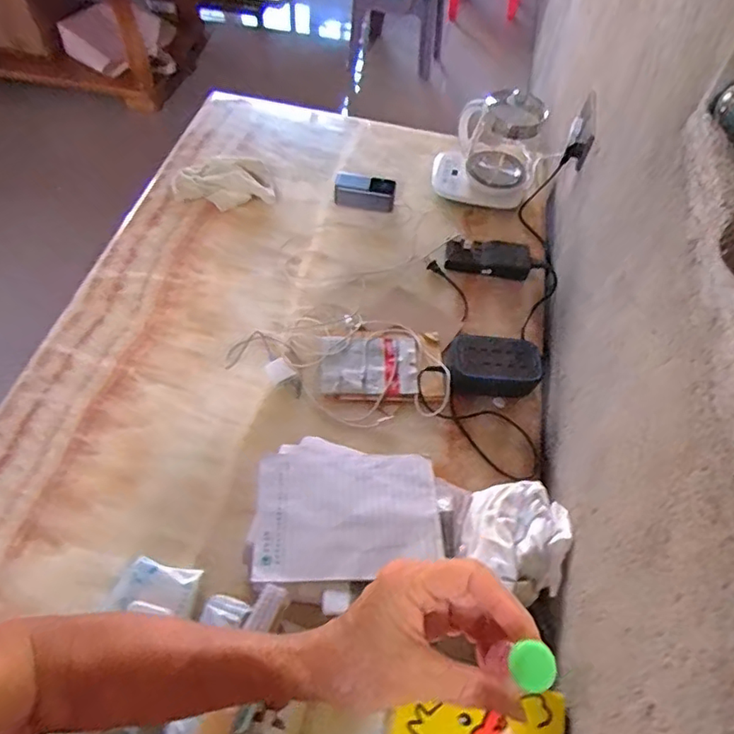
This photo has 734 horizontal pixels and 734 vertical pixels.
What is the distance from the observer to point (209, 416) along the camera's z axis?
911 mm

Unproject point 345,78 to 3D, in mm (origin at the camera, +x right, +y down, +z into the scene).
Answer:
(-102, -1368, 2623)

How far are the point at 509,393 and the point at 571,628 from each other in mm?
384

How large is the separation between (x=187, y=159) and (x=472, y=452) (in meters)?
0.92

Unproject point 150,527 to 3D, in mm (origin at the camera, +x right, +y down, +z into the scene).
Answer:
(-316, 236, 811)

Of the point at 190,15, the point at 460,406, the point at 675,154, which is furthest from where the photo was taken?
the point at 190,15

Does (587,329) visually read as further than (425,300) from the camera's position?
No

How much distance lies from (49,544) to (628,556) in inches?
29.76

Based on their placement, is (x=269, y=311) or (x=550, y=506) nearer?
(x=550, y=506)

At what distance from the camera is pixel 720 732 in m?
0.39

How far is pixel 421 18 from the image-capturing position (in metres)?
2.10

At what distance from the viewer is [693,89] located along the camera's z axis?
65.6 centimetres

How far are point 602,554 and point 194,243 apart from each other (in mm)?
914

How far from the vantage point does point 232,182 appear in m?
1.18

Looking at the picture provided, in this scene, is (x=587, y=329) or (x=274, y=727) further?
(x=587, y=329)

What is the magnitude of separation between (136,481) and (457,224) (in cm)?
76.6

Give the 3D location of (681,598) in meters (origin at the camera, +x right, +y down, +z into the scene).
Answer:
(0.264, 0.195, 0.465)

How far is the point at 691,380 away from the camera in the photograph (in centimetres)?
52.3

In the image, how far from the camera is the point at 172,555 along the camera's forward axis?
2.599 feet

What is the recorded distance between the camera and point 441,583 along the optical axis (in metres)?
0.29

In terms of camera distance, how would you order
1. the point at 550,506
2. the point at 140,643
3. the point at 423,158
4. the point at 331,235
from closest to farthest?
the point at 140,643
the point at 550,506
the point at 331,235
the point at 423,158

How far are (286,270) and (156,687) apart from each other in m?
0.87

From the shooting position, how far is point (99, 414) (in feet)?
2.93
